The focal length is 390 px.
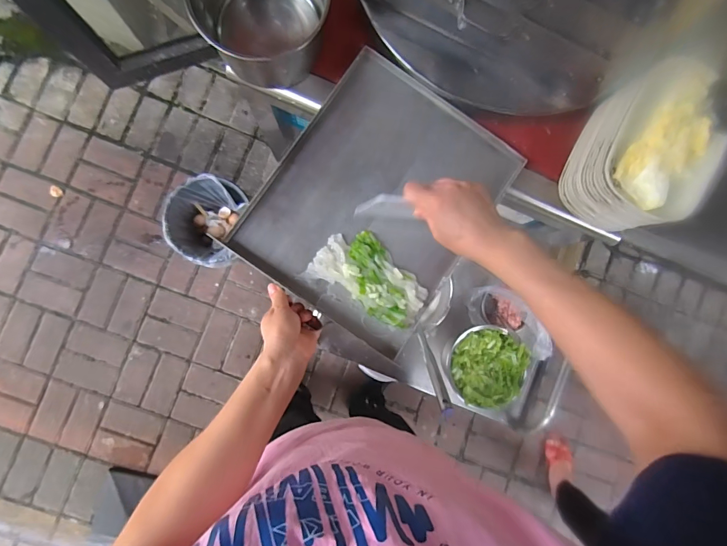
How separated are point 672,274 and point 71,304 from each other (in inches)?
70.01

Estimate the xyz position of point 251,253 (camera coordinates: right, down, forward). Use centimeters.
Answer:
(-14.8, -2.5, 51.0)

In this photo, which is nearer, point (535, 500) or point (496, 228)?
point (496, 228)

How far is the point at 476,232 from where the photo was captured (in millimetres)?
387

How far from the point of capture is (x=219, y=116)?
1.150m

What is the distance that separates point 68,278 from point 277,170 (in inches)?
37.80

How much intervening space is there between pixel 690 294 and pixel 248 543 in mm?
1393

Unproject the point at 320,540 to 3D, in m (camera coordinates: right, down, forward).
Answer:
(-0.026, 0.163, 0.235)

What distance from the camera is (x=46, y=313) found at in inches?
43.16

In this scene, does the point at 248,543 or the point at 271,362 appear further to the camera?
the point at 271,362

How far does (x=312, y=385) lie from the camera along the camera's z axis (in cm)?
119.1

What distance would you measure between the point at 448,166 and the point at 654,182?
0.795 feet

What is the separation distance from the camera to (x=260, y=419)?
1.267 ft

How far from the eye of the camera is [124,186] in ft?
3.749

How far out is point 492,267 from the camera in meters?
0.391

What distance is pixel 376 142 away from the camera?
53.1cm

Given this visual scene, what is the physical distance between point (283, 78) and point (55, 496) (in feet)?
4.275

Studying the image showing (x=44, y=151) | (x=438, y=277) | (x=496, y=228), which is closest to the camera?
(x=496, y=228)

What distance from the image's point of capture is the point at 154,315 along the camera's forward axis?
114.7 centimetres

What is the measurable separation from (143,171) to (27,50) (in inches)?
16.10

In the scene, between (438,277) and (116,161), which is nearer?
(438,277)

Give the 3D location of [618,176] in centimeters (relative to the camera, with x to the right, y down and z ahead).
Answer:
(30.0, -11.3, 45.3)

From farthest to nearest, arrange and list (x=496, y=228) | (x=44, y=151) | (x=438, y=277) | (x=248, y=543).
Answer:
(x=44, y=151) → (x=438, y=277) → (x=496, y=228) → (x=248, y=543)
